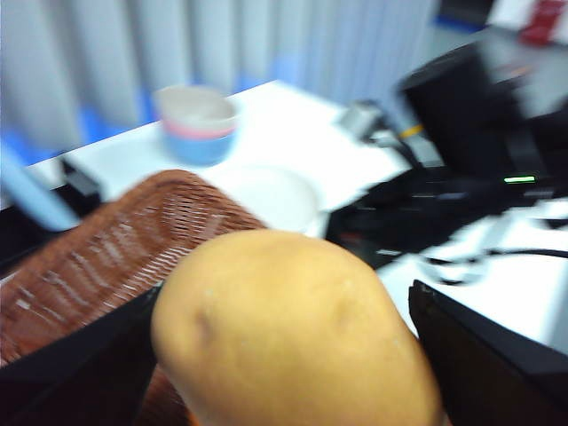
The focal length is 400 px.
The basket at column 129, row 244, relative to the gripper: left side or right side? left
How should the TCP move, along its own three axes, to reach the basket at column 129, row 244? left by 16.2 cm, then down by 9.9 cm, then forward by 25.3 cm
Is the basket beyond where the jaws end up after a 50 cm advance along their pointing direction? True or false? false
